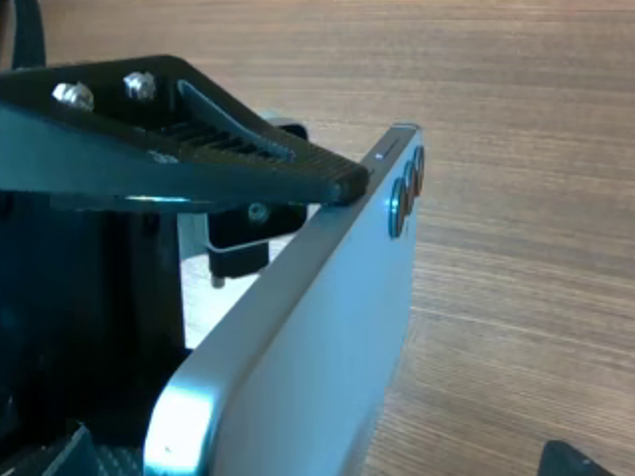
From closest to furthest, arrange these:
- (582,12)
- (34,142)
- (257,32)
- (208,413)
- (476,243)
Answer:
(208,413)
(34,142)
(476,243)
(582,12)
(257,32)

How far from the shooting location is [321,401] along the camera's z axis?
117mm

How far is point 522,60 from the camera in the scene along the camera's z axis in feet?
1.538

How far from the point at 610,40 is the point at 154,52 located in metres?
0.413

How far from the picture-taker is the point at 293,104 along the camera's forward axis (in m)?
0.525

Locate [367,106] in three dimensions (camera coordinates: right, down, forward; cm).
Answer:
(3.8, -10.1, 49.6)

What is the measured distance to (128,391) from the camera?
0.182 meters

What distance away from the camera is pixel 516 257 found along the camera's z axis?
38.6 centimetres

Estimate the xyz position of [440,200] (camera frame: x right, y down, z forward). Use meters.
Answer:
(0.081, -0.025, 0.427)

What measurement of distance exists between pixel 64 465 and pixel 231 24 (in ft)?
1.918

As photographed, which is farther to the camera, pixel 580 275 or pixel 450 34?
pixel 450 34

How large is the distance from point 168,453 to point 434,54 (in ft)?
1.556

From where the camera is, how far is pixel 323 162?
132mm

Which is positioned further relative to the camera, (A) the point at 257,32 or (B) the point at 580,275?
(A) the point at 257,32

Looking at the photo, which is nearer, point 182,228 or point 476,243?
point 182,228

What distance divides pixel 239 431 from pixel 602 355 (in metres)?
0.307

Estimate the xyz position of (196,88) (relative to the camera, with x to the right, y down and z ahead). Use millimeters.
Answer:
(-29, -36, 156)

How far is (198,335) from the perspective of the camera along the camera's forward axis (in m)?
0.430

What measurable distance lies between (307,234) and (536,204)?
12.45 inches

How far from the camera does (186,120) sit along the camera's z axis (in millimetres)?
159

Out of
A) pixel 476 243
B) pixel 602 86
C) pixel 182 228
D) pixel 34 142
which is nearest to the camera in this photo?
pixel 34 142

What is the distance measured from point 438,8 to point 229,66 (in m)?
0.190

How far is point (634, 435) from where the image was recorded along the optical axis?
0.313 metres
